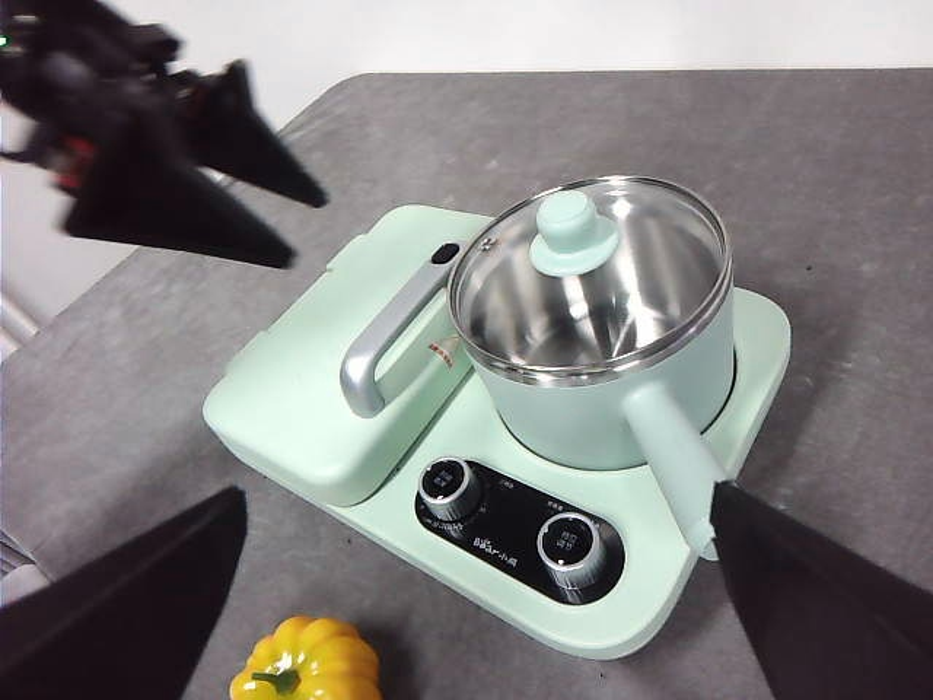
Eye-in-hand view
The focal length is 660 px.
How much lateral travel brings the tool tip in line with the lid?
6.5 centimeters to the right
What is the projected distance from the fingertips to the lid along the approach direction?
about 23.4 centimeters
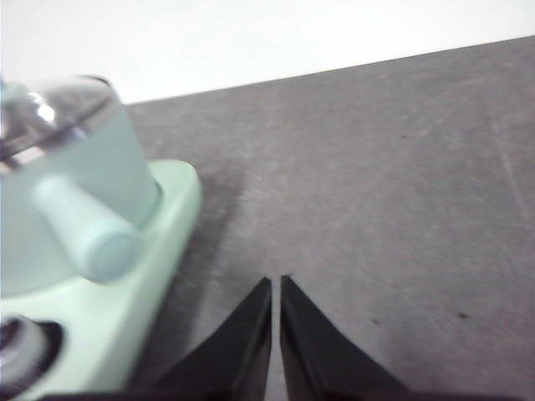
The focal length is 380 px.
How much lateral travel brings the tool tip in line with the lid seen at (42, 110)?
15.5 centimeters to the left
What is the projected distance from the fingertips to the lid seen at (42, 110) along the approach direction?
about 15.3 centimeters
